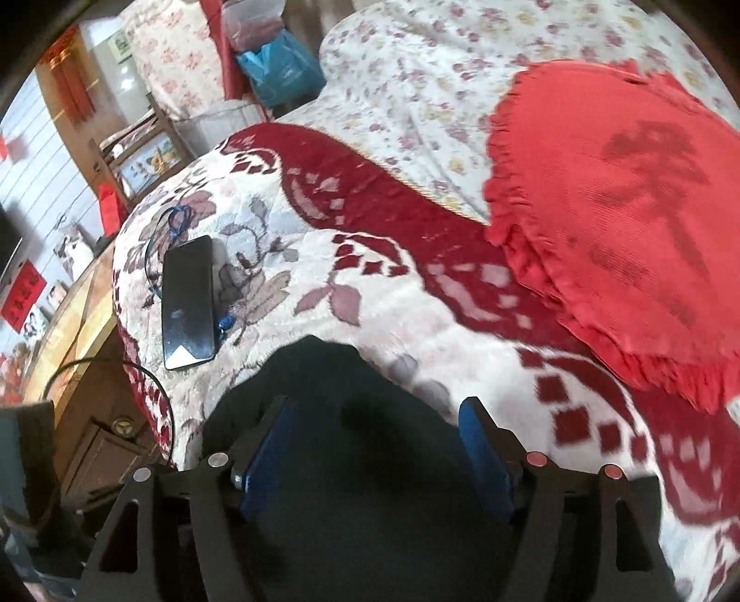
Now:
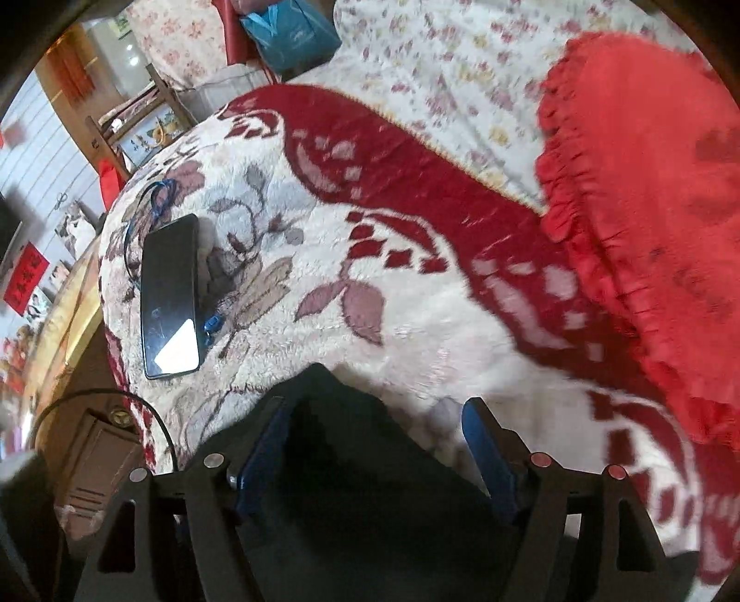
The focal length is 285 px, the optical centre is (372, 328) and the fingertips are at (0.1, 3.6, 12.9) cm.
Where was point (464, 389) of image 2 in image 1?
[417, 348]
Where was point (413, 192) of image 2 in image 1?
[384, 217]
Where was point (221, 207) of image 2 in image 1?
[231, 231]
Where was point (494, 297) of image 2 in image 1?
[441, 288]
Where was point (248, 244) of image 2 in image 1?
[253, 261]
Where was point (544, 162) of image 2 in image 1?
[489, 184]
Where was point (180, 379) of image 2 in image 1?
[196, 368]
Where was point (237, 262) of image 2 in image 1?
[244, 276]
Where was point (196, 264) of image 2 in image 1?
[211, 276]
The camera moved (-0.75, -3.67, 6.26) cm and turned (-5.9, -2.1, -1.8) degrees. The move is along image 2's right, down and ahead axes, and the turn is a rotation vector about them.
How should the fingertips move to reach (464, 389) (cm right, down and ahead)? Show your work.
In image 1: (417, 348)
Lens distortion: small
With the camera's turn undone = (417, 348) rotated by (5.9, 2.1, 1.8) degrees = (427, 320)
Parallax in y = 320 - 389 = -69 px
Pixels from centre = 320 - 328 = -8 px
Depth = (focal length * move down - pixels from centre * move ahead) / parallax = (285 * (-3.67) - (-8) * 6.26) / (-69) = (-1045.95 - (-50.08)) / (-69) = -995.87 / (-69) = 14.4 cm
Right of the camera: about 4.9 cm
Down from the camera: about 3.3 cm
From the fingertips = (right, down, depth) - fingertips = (4.9, 3.3, 14.4) - (0.1, 3.6, 12.9) = (4.8, -0.3, 1.5) cm
Between the fingers? no
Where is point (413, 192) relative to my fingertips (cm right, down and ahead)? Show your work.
In image 1: (384, 217)
Lens distortion: too large to triangulate
Depth: about 25.7 cm
Right of the camera: about 4.0 cm
Down from the camera: about -13.4 cm
From the fingertips = (right, down, depth) - fingertips = (4.0, -13.4, 25.7) - (0.1, 3.6, 12.9) = (3.9, -17.0, 12.8) cm
Between the fingers? no
